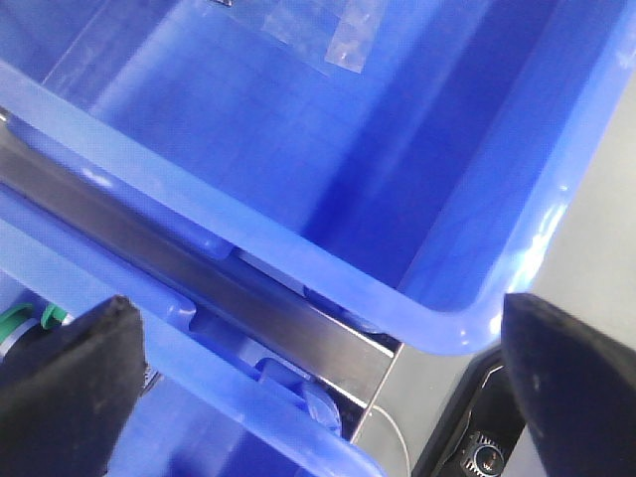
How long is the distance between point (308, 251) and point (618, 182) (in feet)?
3.610

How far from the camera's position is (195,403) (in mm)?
316

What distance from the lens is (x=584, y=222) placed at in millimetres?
1059

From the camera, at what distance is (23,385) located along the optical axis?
0.065 meters

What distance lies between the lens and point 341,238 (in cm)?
34.2

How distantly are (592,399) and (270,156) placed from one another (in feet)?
0.985

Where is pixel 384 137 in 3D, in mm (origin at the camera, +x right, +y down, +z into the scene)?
(48, -58, 361)

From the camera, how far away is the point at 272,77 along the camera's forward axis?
37.0 cm

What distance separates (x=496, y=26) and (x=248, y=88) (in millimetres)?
199

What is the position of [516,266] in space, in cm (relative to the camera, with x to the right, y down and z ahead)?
(7.4, 1.9, 18.3)

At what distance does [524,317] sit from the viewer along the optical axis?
89mm

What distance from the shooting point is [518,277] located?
18.2 centimetres

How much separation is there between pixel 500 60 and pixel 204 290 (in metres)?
0.278

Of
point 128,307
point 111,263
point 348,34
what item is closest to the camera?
point 128,307

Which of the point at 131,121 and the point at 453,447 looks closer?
the point at 131,121

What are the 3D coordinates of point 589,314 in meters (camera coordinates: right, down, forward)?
(0.563, 0.204, 1.021)

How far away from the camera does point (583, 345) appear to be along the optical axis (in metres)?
0.075

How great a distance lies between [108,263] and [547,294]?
3.371ft

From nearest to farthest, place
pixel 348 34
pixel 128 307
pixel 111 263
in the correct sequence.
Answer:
1. pixel 128 307
2. pixel 111 263
3. pixel 348 34

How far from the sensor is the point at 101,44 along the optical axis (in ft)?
1.183

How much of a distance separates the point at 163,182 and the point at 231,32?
230 millimetres

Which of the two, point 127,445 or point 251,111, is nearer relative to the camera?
point 127,445

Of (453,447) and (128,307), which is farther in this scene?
(453,447)
